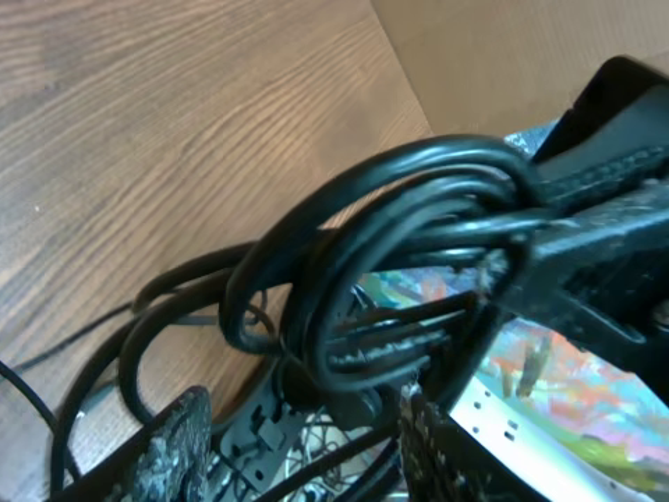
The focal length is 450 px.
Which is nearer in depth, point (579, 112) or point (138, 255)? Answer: Point (579, 112)
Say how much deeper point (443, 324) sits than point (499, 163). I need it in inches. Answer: 1.7 inches
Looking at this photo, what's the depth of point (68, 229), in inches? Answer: 12.8 inches
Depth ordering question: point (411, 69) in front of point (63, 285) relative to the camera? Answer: No
